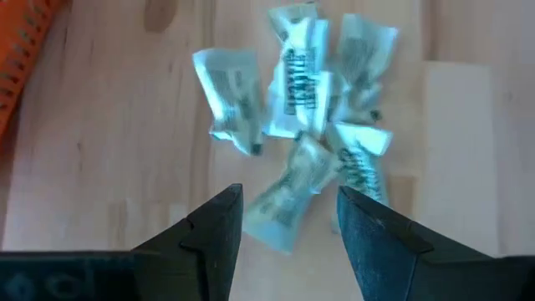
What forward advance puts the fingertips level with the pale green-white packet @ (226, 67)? 2.1 inches
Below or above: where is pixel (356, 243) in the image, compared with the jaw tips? below
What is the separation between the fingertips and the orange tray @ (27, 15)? 5.9 inches
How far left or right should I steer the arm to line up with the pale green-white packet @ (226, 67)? left 1.3 inches
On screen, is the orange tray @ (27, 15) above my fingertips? yes
